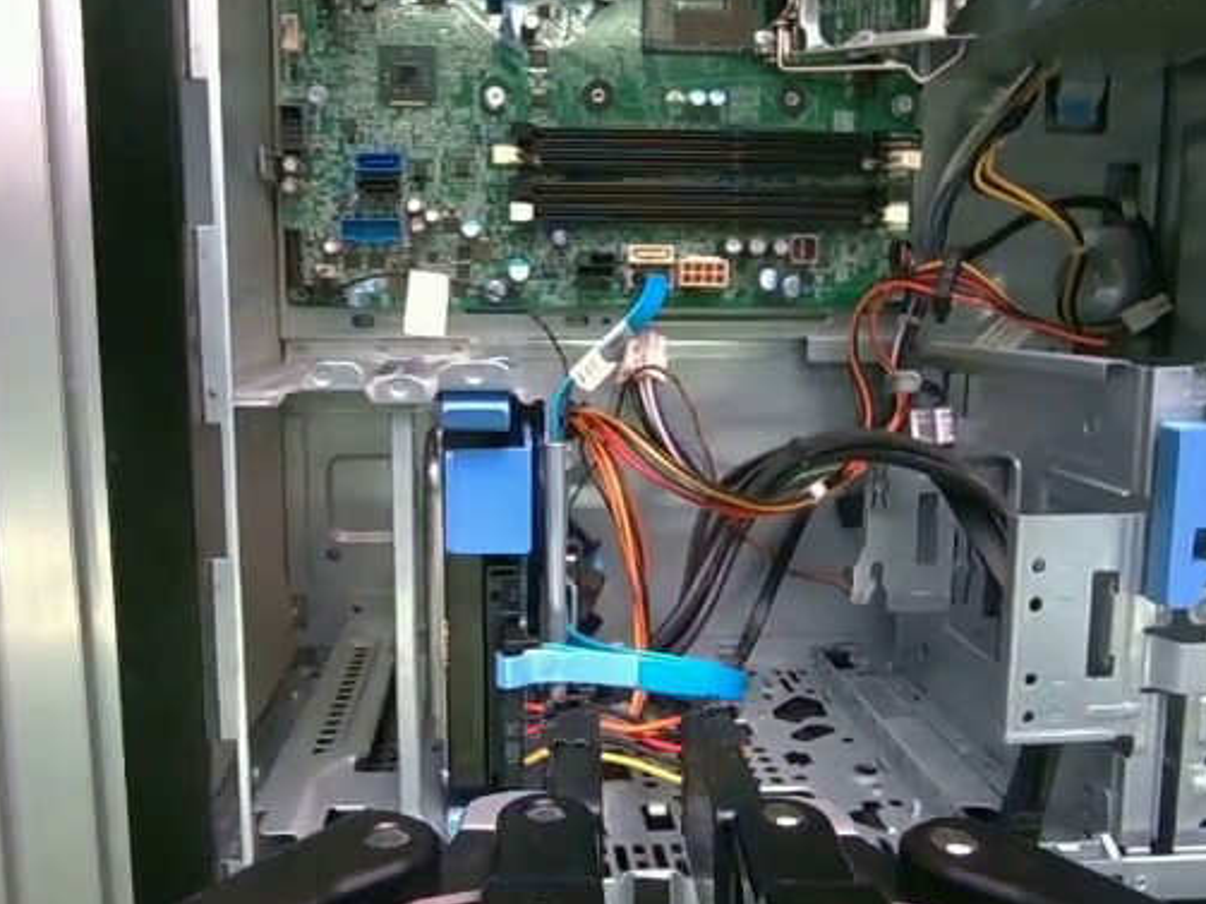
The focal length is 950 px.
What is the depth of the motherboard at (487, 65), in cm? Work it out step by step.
Real size ≈ 22.5 cm
Opposite edges: (279, 65), (866, 65)
Apparent size = 866 - 279 = 587 px
Depth = focal length * real size / apparent size = 950 * 22.5 / 587 = 36.4 cm
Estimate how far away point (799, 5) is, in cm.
36.4
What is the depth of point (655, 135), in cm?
36.7
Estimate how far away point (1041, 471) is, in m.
0.294
